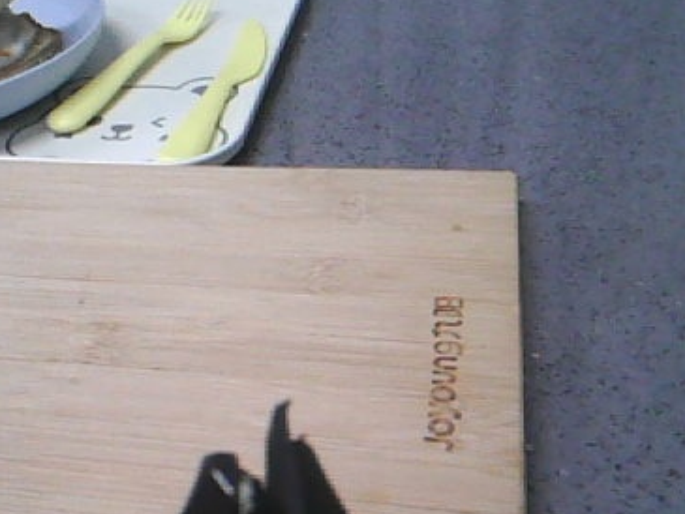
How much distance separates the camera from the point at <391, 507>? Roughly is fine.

about 26 cm

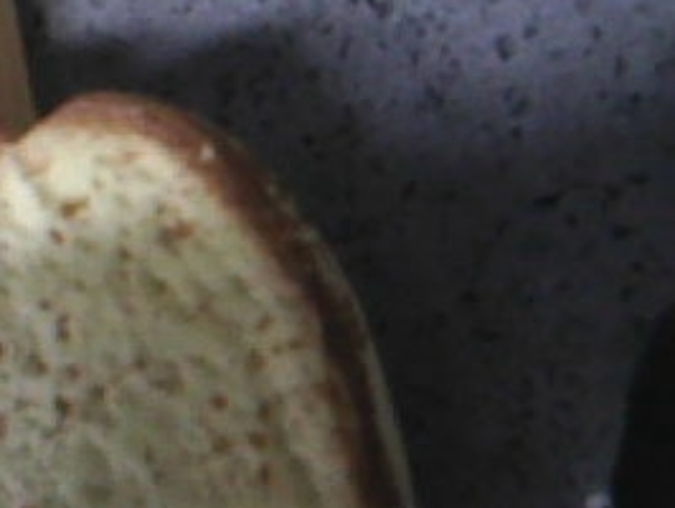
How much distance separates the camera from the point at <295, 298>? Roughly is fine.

about 13 cm

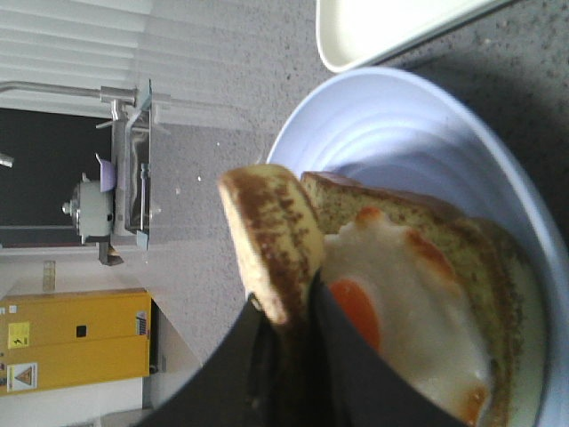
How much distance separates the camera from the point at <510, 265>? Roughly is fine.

about 13 cm

